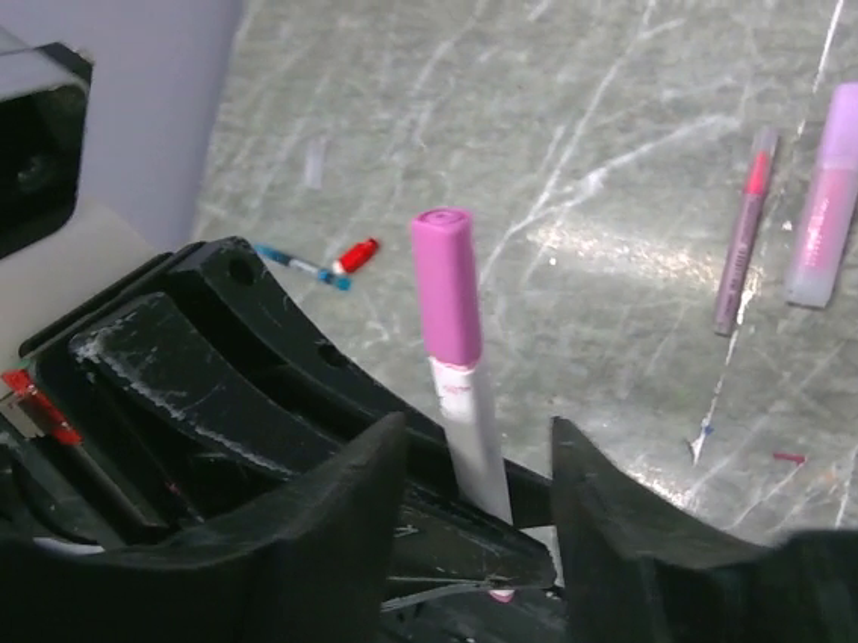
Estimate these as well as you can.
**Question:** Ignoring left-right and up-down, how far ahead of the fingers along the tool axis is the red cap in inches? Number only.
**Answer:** 11.0

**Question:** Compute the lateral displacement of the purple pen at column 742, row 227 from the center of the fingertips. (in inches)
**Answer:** right by 5.7

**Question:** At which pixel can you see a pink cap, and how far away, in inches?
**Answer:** column 447, row 289, 4.7 inches

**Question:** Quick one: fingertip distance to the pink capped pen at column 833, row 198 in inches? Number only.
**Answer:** 10.5

